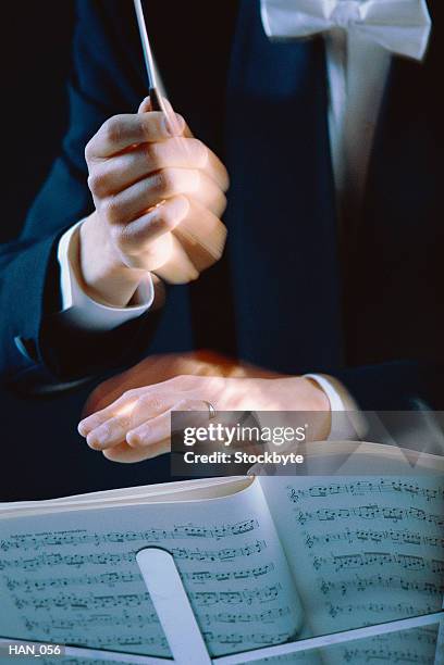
In camera coordinates, point column 145, row 204 has a depth of 78.5 cm.
From where the picture was taken, point column 429, row 63 is about 81.6 cm away.
The depth at the white shirt cuff at column 86, row 303 is 82.8 cm.
The actual distance between the white shirt cuff at column 86, row 303 and point column 26, row 458 is close to 14.1 cm.
The distance from the camera to point column 26, row 458 comes out to 85.2 cm.
